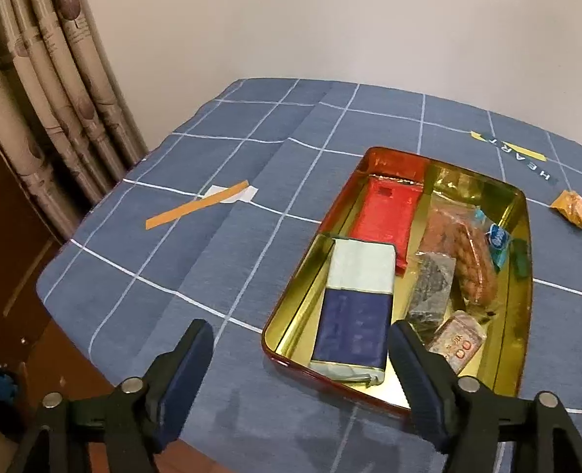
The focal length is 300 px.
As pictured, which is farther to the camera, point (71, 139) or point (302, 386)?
point (71, 139)

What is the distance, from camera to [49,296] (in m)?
0.290

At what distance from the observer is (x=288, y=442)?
0.179 m

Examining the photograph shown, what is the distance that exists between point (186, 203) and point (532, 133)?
0.574m

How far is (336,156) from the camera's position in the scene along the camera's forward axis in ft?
1.239

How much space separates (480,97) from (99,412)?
2.025ft

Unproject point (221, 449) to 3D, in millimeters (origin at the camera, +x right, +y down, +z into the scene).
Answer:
(-53, 159, 181)

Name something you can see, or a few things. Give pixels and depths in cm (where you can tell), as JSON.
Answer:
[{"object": "white-and-navy packet", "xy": [356, 304], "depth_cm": 22.1}, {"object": "red packet", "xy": [388, 219], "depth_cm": 27.8}, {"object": "gold tin tray", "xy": [514, 304], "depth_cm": 19.7}, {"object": "curtain", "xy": [43, 74]}, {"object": "orange packet", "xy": [573, 206]}]

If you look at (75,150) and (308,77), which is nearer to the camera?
(308,77)

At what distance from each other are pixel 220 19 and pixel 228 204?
470 millimetres

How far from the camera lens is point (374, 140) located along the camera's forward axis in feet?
1.287

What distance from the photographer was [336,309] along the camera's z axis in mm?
222

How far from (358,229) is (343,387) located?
154mm

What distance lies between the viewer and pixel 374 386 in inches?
7.72

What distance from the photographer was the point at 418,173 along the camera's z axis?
0.984 ft

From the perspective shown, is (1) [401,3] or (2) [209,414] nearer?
(2) [209,414]

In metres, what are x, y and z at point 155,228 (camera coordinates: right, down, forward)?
(-0.162, -0.010, 0.336)

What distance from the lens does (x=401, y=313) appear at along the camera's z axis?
23.3 cm
